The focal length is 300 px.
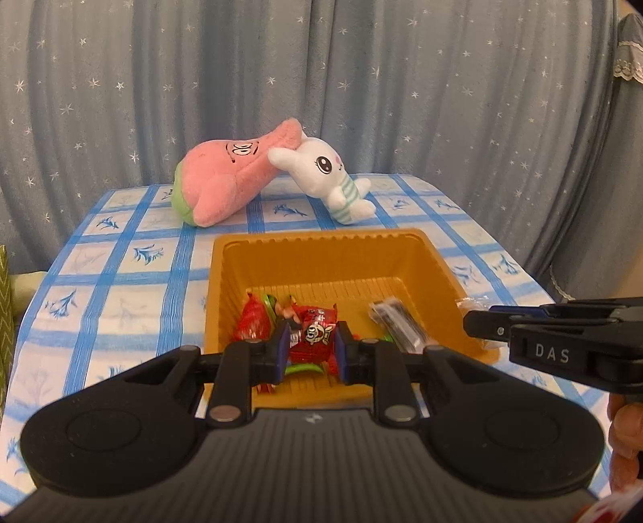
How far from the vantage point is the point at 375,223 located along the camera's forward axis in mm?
529

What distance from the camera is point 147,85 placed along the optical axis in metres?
0.52

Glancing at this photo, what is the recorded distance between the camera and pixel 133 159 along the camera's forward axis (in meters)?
0.59

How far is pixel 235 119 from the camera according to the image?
66.8cm

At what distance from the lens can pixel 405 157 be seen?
784mm

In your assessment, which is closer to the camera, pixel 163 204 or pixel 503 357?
pixel 503 357

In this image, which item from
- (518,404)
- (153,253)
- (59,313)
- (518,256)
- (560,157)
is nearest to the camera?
(518,404)

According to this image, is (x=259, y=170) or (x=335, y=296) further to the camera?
(x=259, y=170)

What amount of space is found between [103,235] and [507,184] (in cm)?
123.3

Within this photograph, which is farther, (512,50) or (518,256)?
(518,256)

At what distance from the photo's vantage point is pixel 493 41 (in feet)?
1.80

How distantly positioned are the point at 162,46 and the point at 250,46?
0.663 ft

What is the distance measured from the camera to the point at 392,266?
399mm

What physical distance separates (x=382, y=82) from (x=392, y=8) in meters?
0.22

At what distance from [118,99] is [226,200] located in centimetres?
41.4

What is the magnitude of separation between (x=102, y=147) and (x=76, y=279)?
0.39m

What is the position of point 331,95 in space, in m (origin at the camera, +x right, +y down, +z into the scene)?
(0.043, -0.369, 0.626)

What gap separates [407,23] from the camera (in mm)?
554

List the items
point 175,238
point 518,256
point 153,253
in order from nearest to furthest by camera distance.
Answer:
point 153,253
point 175,238
point 518,256

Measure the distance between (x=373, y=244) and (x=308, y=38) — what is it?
46.5 cm

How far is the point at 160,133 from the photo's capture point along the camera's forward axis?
587 millimetres

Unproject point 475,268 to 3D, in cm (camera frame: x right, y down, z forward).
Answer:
(26.8, 2.2, 44.3)

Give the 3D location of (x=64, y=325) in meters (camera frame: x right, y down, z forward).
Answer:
(-0.321, 0.092, 0.281)
